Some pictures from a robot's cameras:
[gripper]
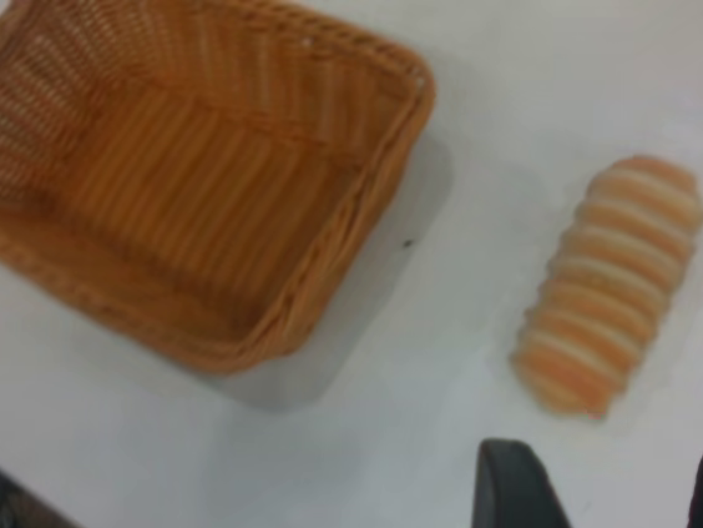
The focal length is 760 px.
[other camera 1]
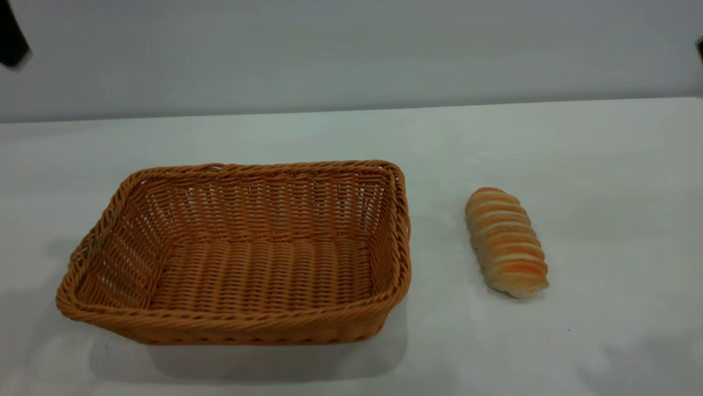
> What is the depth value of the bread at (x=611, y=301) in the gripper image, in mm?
382
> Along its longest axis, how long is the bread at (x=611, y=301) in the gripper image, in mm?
150
